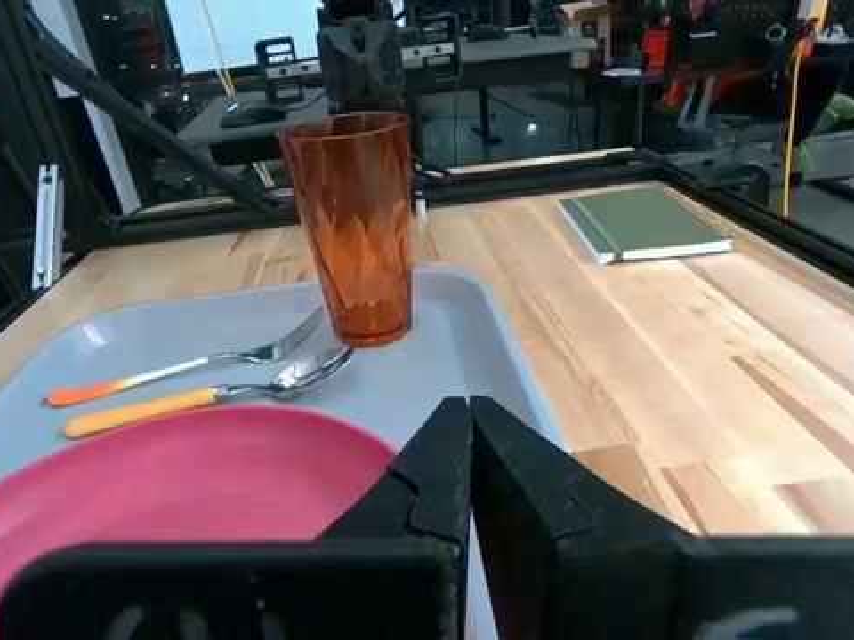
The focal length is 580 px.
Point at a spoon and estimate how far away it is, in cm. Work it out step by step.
Location: (310, 370)
Endpoints: (70, 438), (345, 364)
Size in the image = √((345 - 70)² + (438 - 364)²) = 285 px
Real size ≈ 18.1 cm
Depth = focal length × real size / size in the image = 580 × 18.1 / 285 = 36.8 cm
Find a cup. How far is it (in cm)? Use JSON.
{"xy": [346, 152], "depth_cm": 35.6}
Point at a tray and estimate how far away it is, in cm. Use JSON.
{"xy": [456, 358], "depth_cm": 41.4}
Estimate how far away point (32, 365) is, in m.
0.43
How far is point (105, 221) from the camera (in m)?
0.71
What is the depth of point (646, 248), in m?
0.54
